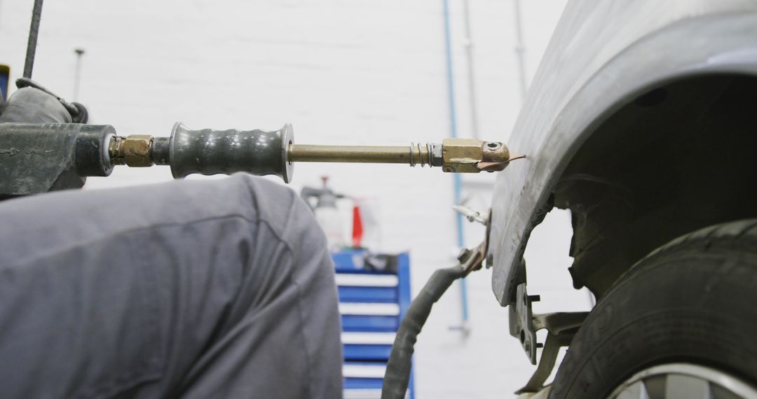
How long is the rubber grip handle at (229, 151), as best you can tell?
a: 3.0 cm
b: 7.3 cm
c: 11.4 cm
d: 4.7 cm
c: 11.4 cm
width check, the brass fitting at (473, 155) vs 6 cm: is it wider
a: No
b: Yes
a: No
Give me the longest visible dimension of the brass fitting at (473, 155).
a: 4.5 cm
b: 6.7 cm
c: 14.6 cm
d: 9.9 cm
b: 6.7 cm
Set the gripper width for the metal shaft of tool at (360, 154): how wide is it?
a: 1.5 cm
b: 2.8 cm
a: 1.5 cm
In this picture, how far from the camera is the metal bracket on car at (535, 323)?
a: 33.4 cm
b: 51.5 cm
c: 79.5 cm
c: 79.5 cm
